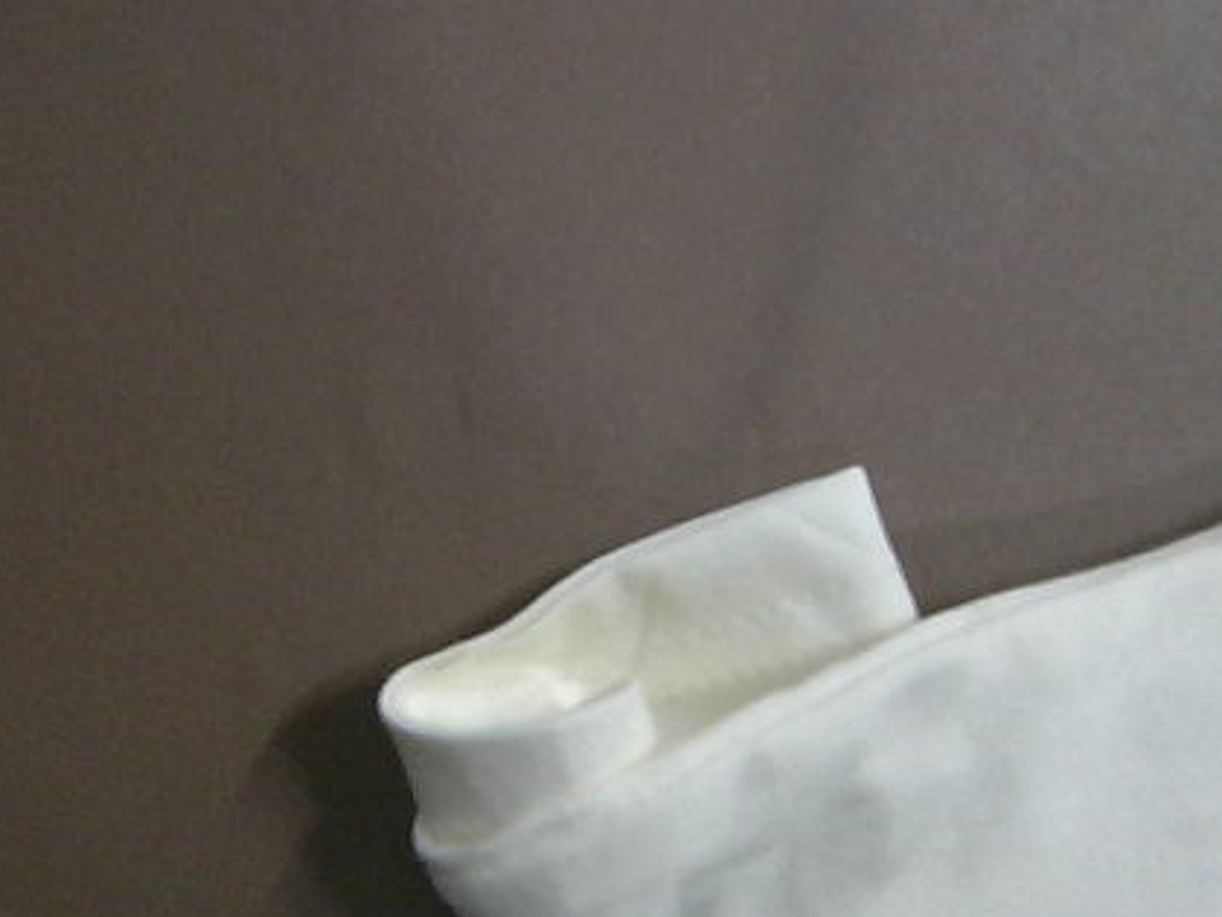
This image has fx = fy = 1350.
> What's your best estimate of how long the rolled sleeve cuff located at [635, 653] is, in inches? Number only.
2.4
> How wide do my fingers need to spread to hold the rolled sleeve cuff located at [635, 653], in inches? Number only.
0.9
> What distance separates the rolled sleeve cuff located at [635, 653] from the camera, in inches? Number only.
6.2
